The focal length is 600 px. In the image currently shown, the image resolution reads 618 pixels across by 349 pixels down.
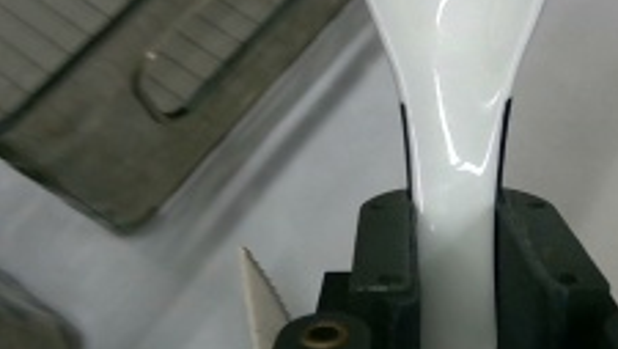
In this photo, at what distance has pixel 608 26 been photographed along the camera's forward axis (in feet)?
0.707

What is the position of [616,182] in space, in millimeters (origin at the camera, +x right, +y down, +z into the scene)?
(105, 3, 191)

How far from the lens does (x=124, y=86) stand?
6.33 inches

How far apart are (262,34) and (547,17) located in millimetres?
110

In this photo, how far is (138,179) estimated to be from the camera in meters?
0.189

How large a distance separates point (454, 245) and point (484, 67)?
2.7 centimetres

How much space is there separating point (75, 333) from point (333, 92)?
11.7 cm

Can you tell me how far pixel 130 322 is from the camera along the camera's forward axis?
19.7 cm

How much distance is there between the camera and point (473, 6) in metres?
0.087

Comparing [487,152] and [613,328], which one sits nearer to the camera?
[613,328]

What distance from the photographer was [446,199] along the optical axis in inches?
3.37

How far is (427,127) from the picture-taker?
8.7cm

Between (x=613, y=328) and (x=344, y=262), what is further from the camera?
(x=344, y=262)

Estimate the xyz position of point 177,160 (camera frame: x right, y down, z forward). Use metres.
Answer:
(-0.041, -0.004, 0.199)

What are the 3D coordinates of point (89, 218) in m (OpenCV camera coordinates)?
(-0.073, 0.015, 0.214)

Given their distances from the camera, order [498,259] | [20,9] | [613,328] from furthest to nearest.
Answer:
[20,9]
[498,259]
[613,328]

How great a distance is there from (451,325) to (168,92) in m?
0.117

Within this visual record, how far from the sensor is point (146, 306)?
19.9cm

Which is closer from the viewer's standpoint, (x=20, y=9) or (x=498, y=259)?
(x=498, y=259)

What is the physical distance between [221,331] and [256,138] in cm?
6.7

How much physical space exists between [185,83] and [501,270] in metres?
0.122

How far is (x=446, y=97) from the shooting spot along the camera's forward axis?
0.087 m

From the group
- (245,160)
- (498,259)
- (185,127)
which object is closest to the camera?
(498,259)
